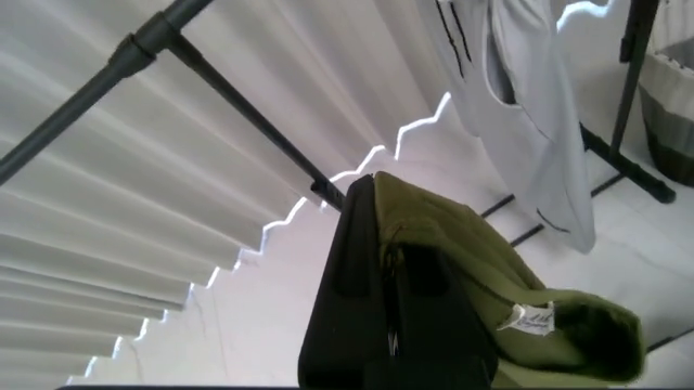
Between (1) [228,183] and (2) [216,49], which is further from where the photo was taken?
(1) [228,183]

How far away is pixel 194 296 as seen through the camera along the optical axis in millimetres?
1783

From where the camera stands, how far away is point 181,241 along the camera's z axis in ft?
4.87

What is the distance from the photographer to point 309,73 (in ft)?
3.95

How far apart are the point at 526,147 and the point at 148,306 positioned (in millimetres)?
1754

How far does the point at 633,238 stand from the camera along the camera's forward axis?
1019 mm

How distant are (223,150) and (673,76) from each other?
1270mm

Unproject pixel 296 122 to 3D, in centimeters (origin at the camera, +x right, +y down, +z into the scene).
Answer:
(-17.9, -27.2, 132.4)

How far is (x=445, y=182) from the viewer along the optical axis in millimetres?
1403

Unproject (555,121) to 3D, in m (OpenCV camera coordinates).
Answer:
(0.324, -0.112, 0.533)

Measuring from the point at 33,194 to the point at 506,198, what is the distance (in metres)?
1.55

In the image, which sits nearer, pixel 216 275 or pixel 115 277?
pixel 115 277

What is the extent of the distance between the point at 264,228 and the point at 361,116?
0.70 m

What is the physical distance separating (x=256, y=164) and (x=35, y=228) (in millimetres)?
756

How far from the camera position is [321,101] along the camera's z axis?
1302mm

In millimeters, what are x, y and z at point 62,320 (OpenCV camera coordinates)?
(-1230, 547, 1515)

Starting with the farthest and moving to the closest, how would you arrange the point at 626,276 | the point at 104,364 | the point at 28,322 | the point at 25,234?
the point at 104,364, the point at 28,322, the point at 25,234, the point at 626,276

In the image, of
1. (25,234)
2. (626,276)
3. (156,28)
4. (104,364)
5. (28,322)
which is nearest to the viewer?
(156,28)

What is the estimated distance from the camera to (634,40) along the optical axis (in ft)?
2.47

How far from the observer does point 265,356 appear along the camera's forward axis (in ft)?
4.71

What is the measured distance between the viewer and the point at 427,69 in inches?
54.85

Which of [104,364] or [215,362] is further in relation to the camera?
[104,364]

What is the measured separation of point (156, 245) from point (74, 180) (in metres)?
0.43
